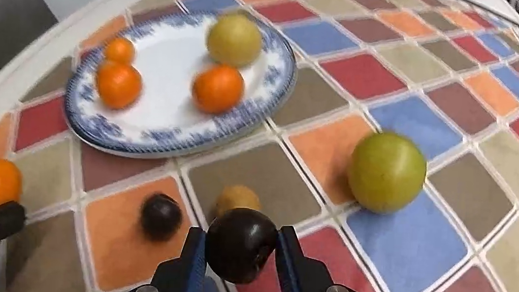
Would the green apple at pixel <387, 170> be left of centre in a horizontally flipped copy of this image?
yes
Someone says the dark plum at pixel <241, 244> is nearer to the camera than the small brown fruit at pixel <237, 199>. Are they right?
yes
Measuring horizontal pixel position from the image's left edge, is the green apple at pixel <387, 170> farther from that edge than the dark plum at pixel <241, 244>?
yes
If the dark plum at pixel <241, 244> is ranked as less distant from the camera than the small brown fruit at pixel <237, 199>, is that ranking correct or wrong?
correct
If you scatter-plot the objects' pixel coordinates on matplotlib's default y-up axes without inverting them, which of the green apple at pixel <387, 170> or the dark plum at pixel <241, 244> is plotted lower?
the green apple
